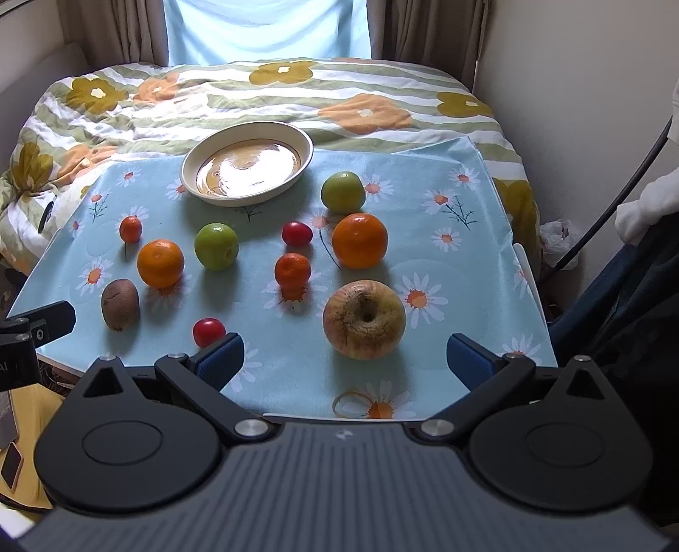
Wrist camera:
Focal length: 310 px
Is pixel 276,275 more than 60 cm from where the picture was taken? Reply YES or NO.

NO

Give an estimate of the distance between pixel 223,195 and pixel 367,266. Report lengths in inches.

9.0 in

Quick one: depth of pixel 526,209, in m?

0.675 m

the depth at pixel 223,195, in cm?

41.7 cm

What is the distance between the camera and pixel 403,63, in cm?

126.4 cm

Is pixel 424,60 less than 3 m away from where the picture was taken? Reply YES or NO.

YES

